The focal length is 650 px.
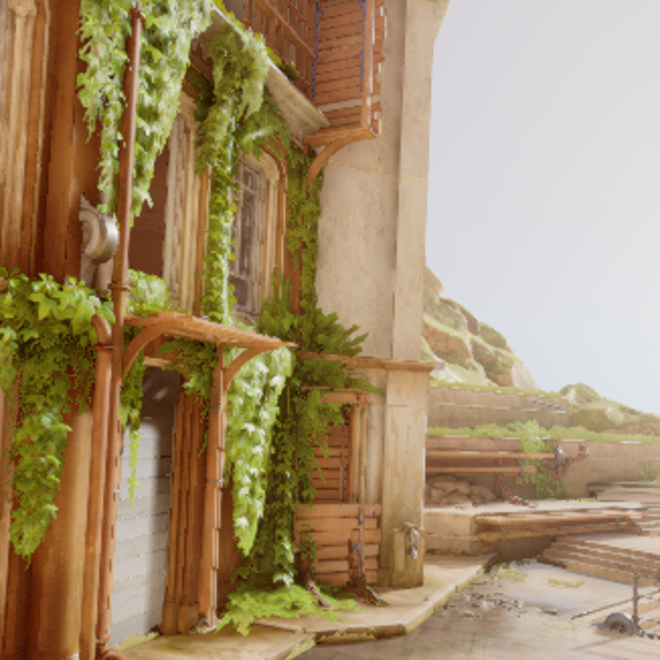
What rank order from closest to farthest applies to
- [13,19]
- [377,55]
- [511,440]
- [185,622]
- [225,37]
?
[13,19] < [185,622] < [225,37] < [377,55] < [511,440]

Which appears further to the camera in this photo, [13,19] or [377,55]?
[377,55]

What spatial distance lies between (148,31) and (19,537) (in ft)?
20.5

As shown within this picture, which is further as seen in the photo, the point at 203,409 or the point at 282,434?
the point at 282,434

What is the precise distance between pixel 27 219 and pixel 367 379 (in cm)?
704

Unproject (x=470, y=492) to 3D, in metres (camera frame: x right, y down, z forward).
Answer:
(4.18, 4.84, 18.36)

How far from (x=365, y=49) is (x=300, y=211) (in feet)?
10.4

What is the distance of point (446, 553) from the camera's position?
51.2ft

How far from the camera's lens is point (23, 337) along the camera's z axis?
725cm

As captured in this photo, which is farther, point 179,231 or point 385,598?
point 385,598

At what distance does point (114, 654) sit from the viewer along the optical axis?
7274 millimetres

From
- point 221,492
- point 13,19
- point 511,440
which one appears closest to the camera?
point 13,19

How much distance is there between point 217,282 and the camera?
33.9 feet

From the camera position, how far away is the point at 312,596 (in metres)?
11.1

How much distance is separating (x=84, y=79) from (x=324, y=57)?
651 cm

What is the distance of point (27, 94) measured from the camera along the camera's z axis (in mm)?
7837

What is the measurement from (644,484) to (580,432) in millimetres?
2744

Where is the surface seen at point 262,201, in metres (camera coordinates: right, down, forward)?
(-1.18, -2.28, 12.34)

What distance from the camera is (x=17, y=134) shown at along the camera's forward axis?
7775 mm

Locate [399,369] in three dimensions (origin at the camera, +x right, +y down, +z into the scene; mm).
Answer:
(1463, 854, 13069)

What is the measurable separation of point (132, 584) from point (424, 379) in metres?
6.91

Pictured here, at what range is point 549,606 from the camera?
11.9 m

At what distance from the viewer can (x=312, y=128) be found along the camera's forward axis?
12933 mm
